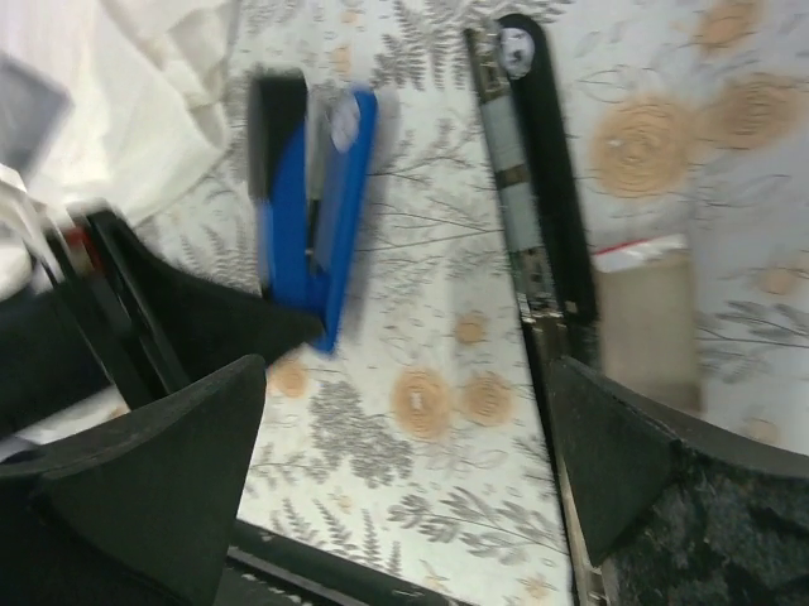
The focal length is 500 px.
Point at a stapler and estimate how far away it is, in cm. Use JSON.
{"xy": [307, 239], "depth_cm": 26.6}
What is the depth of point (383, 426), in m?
0.301
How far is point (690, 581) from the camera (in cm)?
7.6
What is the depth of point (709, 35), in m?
0.202
